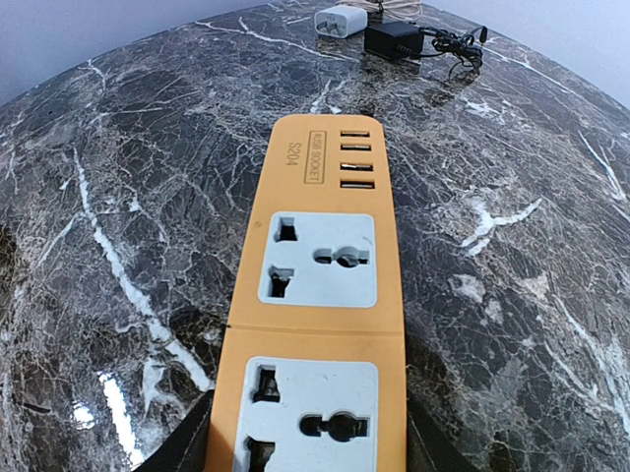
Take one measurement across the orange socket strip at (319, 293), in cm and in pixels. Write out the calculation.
Real size ≈ 4.8 cm
Endpoints: (234, 293), (401, 293)
Size in the image = 401 − 234 = 167 px
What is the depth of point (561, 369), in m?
0.101
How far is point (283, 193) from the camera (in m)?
0.118
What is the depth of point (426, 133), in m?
0.195
